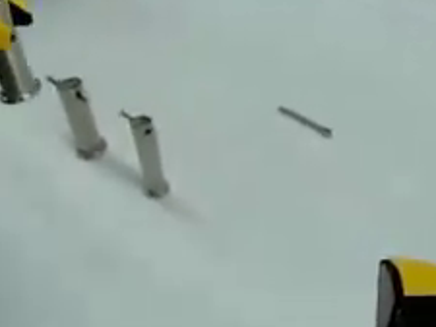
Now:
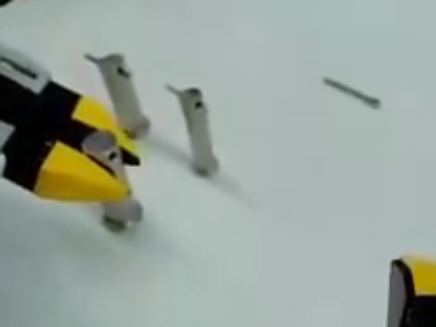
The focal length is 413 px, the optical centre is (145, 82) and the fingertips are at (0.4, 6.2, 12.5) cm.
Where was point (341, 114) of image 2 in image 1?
[293, 143]
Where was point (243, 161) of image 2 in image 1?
[194, 185]
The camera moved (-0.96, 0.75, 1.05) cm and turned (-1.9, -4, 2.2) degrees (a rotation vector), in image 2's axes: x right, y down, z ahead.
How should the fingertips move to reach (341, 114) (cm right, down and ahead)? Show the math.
In image 1: (293, 143)
Lens distortion: too large to triangulate
Depth by eye ≈ 27.5 cm
Right of the camera ≈ 14.2 cm
Down from the camera ≈ 2.3 cm
From the fingertips = (right, down, depth) − fingertips = (14.2, 2.3, 27.5) − (0.4, 6.2, 12.5) = (13.8, -3.9, 15.0) cm
Is that point where the fingertips would close? no
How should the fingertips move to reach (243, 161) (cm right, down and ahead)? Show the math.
In image 1: (194, 185)
Lens distortion: too large to triangulate
Depth by eye ≈ 26.6 cm
Right of the camera ≈ 6.5 cm
Down from the camera ≈ 5.3 cm
From the fingertips = (right, down, depth) − fingertips = (6.5, 5.3, 26.6) − (0.4, 6.2, 12.5) = (6.1, -0.9, 14.1) cm
Is that point where the fingertips would close? no
